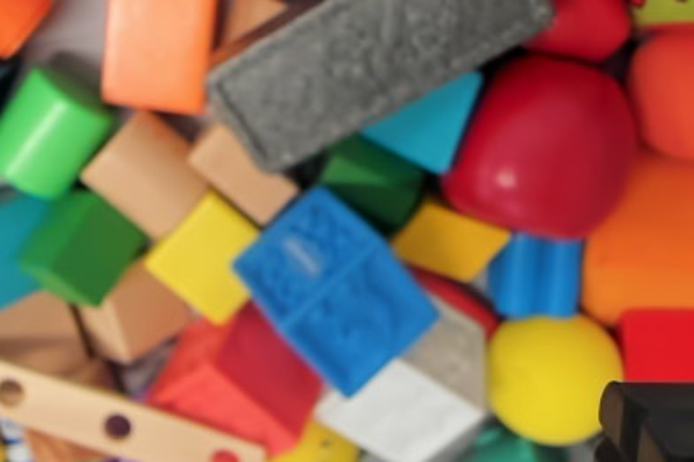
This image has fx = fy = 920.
Treated as a south-up map, would the blue block at (330, 284) lie to the south of the yellow ball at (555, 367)?
=> yes
If the red block at (231, 377) is struck on the side facing toward the yellow ball, which way does it get knocked from the camera's view, right or left?
=> left
If this photo were rotated 180 degrees, would the red block at (231, 377) end up left of centre?
=> no
If the blue block at (330, 284) tows the yellow ball behind it, which way is the pair heading in the image, left or right?
=> left
